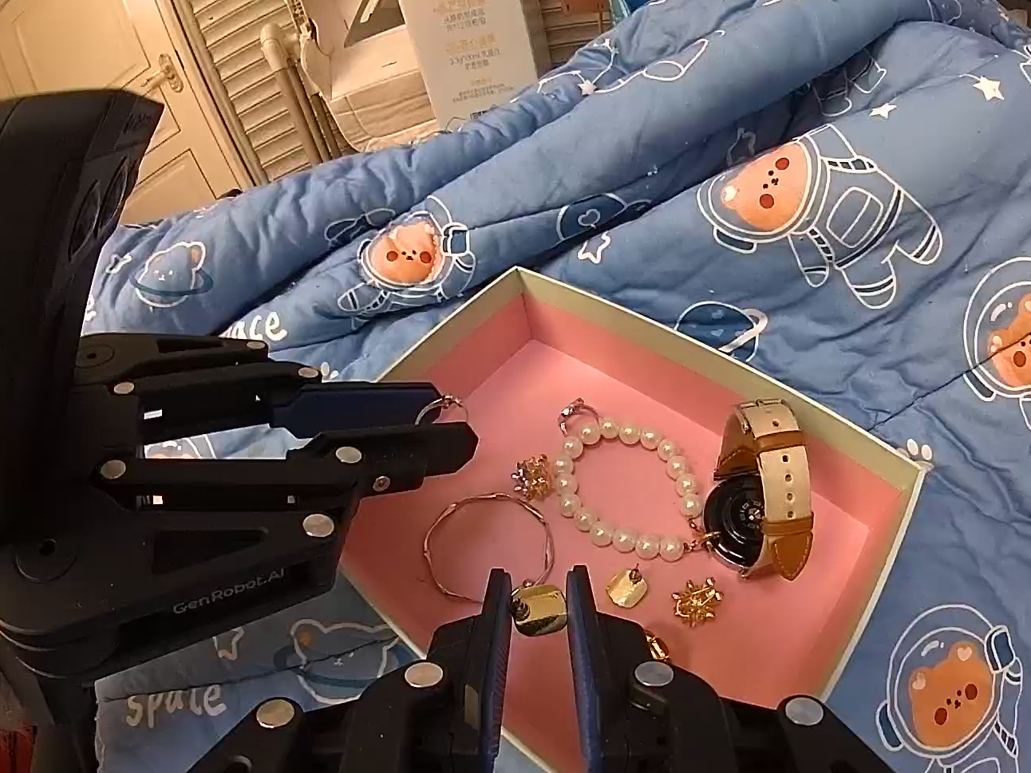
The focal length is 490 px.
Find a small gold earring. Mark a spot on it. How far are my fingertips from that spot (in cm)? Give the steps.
Where the fingertips would meet: at (545, 590), depth: about 12.9 cm
Small gold earring: at (540, 610), depth: about 11.7 cm
Forward = object depth - fingertip depth = 11.7 - 12.9 = -1.2 cm
Right of the fingertips: about -0.1 cm
Down from the fingertips: about 0.2 cm
Straight-line distance = sqrt(forward^2 + right^2 + down^2) = sqrt((-1.2)^2 + (-0.1)^2 + 0.2^2) = 1.2 cm
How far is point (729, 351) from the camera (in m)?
0.24
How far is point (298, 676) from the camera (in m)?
0.18
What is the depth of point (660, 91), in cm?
18.6
